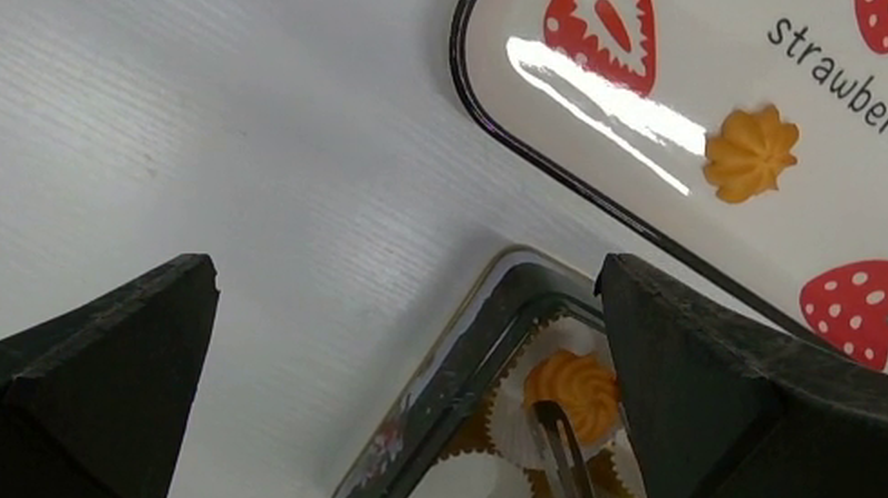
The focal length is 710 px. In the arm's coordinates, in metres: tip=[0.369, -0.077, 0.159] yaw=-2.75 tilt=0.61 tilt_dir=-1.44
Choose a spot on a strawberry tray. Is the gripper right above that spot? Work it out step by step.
Strawberry tray: pixel (769, 89)
Going straight down, the gripper lands at: (356, 126)
Gap right in the image ≈ 0.180 m
Gap up in the image ≈ 0.010 m
Image right, in the arm's axes = (cos(yaw), sin(yaw)) = (cos(-2.75), sin(-2.75)) = (-0.924, -0.382)
Image up, in the arm's axes = (-sin(yaw), cos(yaw)) = (0.382, -0.924)
Move = gap right × image right + gap up × image up = 0.180 × (-0.924, -0.382) + 0.010 × (0.382, -0.924) = (-0.163, -0.078) m
Target = tip + move = (0.369, -0.077) + (-0.163, -0.078) = (0.206, -0.155) m
Length of the move = √((-0.163)² + (-0.078)²) = 0.181 m
Lined up (within 0.02 m)? 0.181 ≥ 0.02, so no
